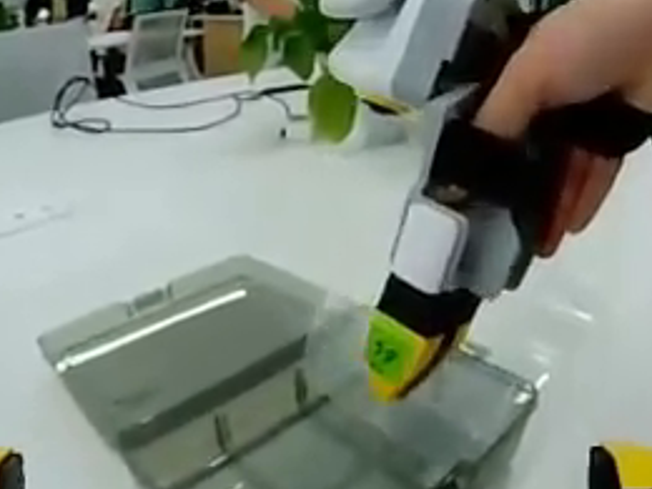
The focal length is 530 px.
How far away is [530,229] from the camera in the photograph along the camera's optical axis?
7.79 inches

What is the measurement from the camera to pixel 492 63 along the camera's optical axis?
0.187 m

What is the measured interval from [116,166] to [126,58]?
2.540 m

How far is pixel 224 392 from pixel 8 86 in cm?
110.2

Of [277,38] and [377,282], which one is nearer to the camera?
[377,282]

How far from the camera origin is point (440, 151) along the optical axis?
17.9 cm

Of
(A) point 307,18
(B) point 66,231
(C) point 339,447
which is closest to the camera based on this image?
(C) point 339,447

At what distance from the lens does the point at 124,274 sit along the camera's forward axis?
41.4 centimetres

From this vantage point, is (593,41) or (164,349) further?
(164,349)

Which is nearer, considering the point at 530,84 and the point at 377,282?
the point at 530,84

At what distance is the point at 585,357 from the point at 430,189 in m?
0.216

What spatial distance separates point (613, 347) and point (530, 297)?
0.266ft

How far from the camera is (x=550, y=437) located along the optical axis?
26.0cm

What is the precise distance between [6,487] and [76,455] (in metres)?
0.184

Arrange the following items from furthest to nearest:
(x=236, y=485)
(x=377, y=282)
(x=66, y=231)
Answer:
(x=66, y=231), (x=377, y=282), (x=236, y=485)

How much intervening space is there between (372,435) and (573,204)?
15.5 centimetres

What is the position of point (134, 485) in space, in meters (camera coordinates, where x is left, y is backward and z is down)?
(0.093, -0.230, 0.120)

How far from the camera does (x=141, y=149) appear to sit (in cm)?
73.6

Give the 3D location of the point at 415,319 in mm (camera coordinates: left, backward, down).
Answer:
(-34, -196, 28)

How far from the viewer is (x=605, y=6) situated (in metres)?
0.150

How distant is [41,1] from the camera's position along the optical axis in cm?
337.0

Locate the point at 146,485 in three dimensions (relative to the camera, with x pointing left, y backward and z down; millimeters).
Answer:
(70, -185, 96)

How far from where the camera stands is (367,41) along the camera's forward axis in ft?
0.662
